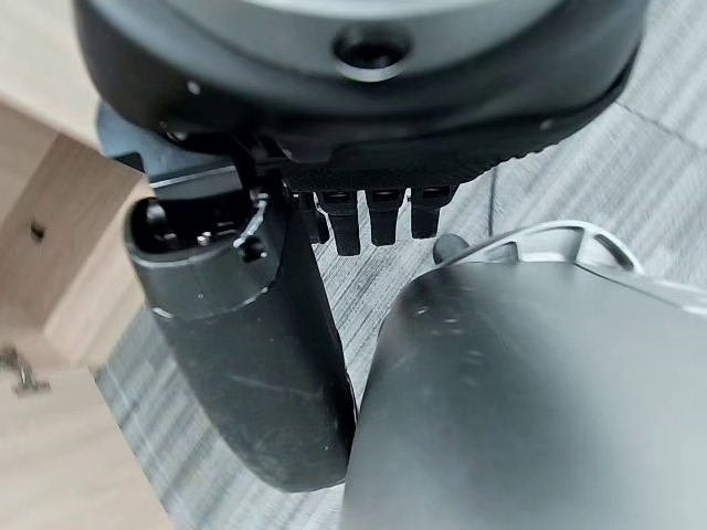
Between pixel (70, 38) and pixel (369, 452), which is at greater depth? pixel (70, 38)
How far away from the viewer does pixel (337, 476) sit? Measure in centimetres. roughly 9 cm
How much larger is the depth of pixel (22, 483) than that of pixel (241, 337)? Measure in centimetres. roughly 39 cm
Let me check the distance from pixel (70, 38) to pixel (22, 483). Measure in centimetres. roughly 56 cm
Let me know the depth of pixel (356, 469). Measure in centimetres. roughly 7 cm
What's the straight distance from pixel (356, 469) over to pixel (183, 357)? Measure in centimetres. roughly 4 cm
What's the length of the vector from pixel (369, 452) to pixel (241, 337)? Measure in centimetres. roughly 4 cm
Camera distance of pixel (183, 357)? Measure in centimetres. roughly 6 cm
